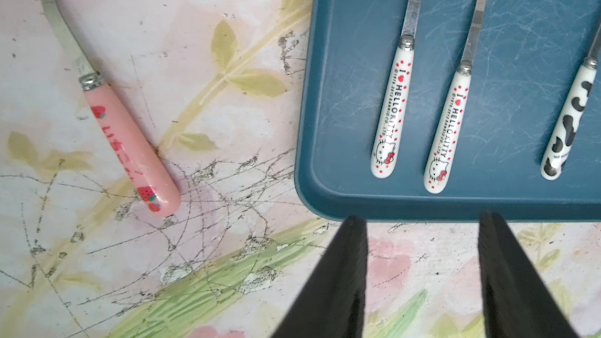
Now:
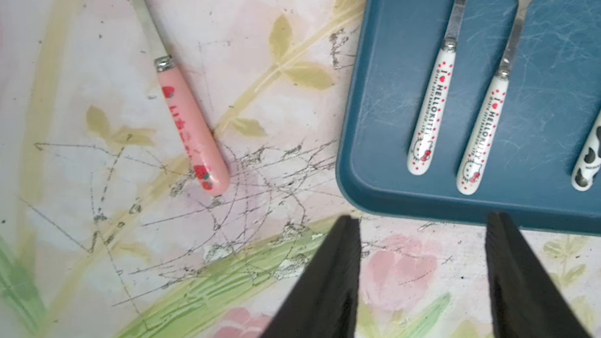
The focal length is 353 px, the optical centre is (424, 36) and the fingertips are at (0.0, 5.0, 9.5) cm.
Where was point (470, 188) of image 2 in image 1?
[437, 187]
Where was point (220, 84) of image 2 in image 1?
[160, 99]
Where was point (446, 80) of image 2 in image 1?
[405, 79]
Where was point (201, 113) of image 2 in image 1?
[141, 131]
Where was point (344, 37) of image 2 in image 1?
[294, 40]
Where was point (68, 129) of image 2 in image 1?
out of view
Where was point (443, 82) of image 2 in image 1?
[402, 82]
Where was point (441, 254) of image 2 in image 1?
[414, 253]
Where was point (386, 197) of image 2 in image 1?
[351, 202]
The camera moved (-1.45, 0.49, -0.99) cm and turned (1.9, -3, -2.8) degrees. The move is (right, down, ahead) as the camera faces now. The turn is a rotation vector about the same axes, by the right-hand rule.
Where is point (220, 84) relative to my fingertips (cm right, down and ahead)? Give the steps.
Same point in image 1: (160, 99)
Lens distortion: small
With the camera's turn undone = (160, 99) rotated by (-1.9, 3, 2.8) degrees = (183, 96)
Disparity in x = 183 - 220 = -37 px
Pixels from centre = 183 - 424 = -241 px
Depth = (focal length * move right - pixels from centre * move ahead) / disparity = (353 * (-1.45) - (-241) * (-0.99)) / (-37) = (-511.85 - 238.59) / (-37) = -750.44 / (-37) = 20.3 cm
Right of the camera: about -11.7 cm
Down from the camera: about 2.6 cm
Offset = (right, down, depth) - fingertips = (-11.7, 2.6, 20.3) - (0.0, 5.0, 9.5) = (-11.7, -2.4, 10.8) cm
Between the fingers? no
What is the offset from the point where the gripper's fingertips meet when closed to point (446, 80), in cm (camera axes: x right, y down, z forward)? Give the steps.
Same point in image 1: (405, 79)
Lens distortion: small
With the camera's turn undone = (405, 79) rotated by (-1.9, 3, 2.8) degrees = (421, 90)
Disparity in x = 421 - 446 = -25 px
Pixels from centre = 421 - 424 = -3 px
Depth = (focal length * move right - pixels from centre * move ahead) / disparity = (353 * (-1.45) - (-3) * (-0.99)) / (-25) = (-511.85 - 2.97) / (-25) = -514.82 / (-25) = 20.6 cm
Right of the camera: about 1.3 cm
Down from the camera: about 2.4 cm
Offset = (right, down, depth) - fingertips = (1.3, 2.4, 20.6) - (0.0, 5.0, 9.5) = (1.3, -2.6, 11.1) cm
Between the fingers? no
